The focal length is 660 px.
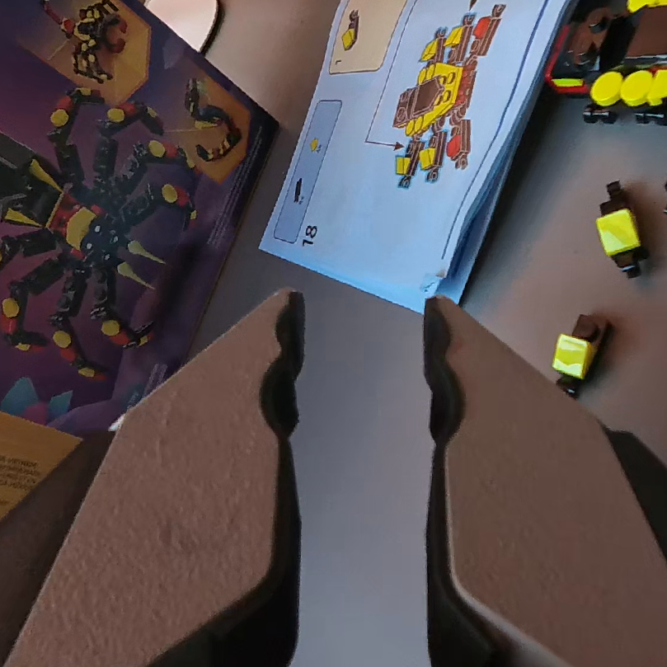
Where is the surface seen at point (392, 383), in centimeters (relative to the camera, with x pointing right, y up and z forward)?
(1.8, -1.6, 20.1)

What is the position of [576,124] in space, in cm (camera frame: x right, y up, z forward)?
(7.1, 6.0, 19.2)

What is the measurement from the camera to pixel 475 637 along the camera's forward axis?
2.66 inches

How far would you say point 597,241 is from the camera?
0.17 m

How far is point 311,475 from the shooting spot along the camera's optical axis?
208mm

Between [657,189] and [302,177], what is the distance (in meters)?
0.13

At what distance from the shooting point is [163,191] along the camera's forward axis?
255 mm

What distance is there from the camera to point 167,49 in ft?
0.81

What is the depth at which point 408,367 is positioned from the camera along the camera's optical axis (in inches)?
7.85

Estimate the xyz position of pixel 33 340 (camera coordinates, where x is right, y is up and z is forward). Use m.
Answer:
(-0.100, -0.004, 0.230)

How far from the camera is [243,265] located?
272mm

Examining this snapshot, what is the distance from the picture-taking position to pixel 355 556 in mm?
187

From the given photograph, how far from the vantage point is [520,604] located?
68 millimetres
